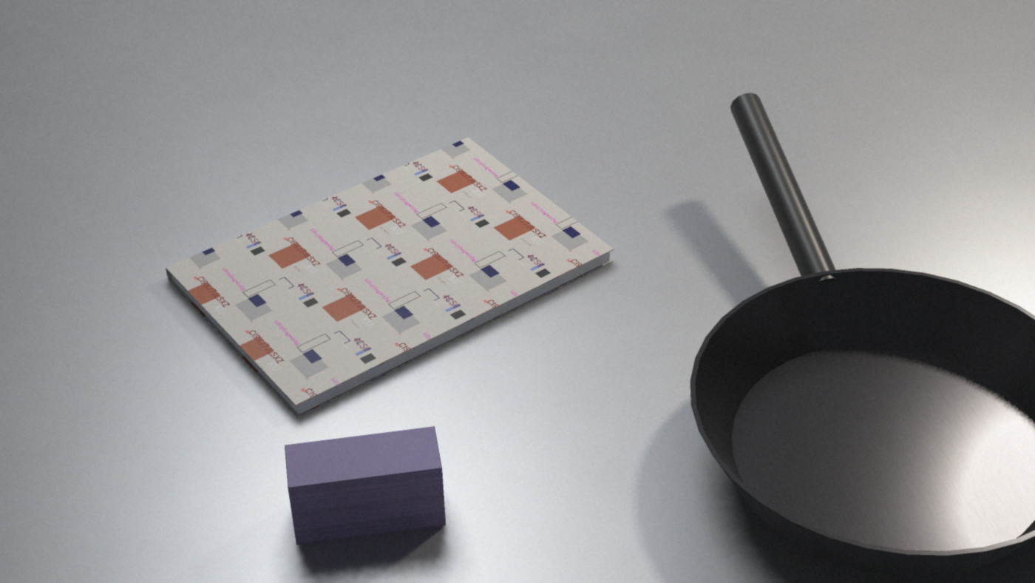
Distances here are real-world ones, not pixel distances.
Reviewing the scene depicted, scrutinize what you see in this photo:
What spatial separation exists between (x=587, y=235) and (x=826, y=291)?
176 millimetres

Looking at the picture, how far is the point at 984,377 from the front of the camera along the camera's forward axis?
1037 millimetres

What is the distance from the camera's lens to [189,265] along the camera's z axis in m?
1.126

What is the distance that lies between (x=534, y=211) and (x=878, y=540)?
1.171 ft

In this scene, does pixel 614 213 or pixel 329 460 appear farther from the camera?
pixel 614 213

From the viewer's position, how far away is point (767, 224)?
1.168 metres

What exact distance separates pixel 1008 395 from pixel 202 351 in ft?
1.663

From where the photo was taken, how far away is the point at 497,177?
119.8cm

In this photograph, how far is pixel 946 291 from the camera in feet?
3.435

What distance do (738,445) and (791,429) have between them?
35mm

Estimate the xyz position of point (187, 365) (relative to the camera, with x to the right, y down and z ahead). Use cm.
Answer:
(-21.0, 4.7, 106.4)

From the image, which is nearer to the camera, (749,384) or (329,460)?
(329,460)

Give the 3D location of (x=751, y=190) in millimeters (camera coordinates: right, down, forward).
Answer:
(168, -72, 1199)

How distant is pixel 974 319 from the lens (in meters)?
1.041

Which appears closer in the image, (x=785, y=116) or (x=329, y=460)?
(x=329, y=460)

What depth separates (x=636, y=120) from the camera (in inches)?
50.04

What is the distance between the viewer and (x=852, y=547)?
0.885 m
